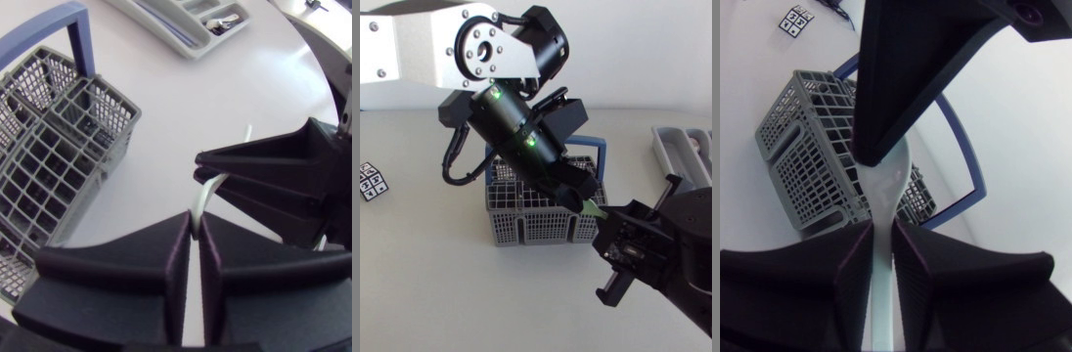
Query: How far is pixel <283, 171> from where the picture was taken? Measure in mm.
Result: That's 109 mm.
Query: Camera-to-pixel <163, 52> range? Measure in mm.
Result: Pixel <163, 52> sits about 364 mm away.
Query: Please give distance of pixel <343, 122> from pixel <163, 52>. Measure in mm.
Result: Around 350 mm, point to point.
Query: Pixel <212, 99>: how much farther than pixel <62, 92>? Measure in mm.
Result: Pixel <212, 99> is 197 mm farther back.
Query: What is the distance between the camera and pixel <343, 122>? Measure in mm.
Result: Its depth is about 105 mm.
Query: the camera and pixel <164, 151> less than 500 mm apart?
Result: Yep
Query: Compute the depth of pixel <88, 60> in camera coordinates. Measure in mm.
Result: About 165 mm from the camera.
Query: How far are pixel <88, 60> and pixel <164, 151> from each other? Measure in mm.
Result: Somewhere around 183 mm.
